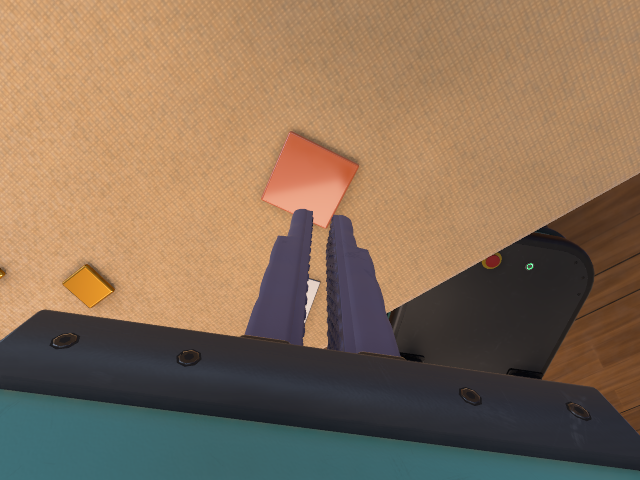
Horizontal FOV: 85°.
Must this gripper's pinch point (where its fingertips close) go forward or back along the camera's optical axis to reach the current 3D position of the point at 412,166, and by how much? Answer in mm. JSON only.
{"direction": "forward", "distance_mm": 109}

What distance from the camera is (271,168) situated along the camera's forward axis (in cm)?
32.0

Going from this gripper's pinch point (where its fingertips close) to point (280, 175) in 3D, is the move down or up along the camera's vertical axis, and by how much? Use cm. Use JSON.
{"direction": "up", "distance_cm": 5.4}

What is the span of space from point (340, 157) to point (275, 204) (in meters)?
0.07

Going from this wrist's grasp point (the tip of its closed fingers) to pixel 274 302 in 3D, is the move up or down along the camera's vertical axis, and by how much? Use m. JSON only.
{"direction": "down", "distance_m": 0.025}

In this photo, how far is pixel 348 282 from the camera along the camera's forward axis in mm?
130

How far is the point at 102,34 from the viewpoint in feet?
0.91

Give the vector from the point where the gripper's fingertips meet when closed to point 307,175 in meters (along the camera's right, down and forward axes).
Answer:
(-0.011, -0.054, 0.109)

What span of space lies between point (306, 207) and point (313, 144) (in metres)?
0.06

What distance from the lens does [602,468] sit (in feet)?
0.20

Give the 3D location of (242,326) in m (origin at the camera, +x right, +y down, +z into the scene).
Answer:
(-0.087, 0.098, 0.391)

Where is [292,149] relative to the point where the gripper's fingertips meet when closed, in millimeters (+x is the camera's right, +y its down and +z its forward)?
(-24, -75, 99)

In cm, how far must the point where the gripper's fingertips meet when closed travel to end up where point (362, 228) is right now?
14.0

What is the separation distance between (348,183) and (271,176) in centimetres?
7.1

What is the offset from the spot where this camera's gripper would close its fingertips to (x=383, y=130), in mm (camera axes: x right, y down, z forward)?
(56, -91, 97)

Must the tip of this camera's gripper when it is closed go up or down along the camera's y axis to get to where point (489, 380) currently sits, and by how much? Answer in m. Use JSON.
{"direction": "down", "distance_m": 0.037}

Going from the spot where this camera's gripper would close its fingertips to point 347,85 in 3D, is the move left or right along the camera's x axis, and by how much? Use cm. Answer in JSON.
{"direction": "right", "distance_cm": 2.3}

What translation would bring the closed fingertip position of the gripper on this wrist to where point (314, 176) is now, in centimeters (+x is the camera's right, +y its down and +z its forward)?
(-0.5, -5.3, 10.9)

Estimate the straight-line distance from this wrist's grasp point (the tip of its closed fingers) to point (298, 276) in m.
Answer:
0.08

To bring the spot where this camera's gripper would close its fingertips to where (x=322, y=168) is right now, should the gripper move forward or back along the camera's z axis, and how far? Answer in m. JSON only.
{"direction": "forward", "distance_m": 0.106}
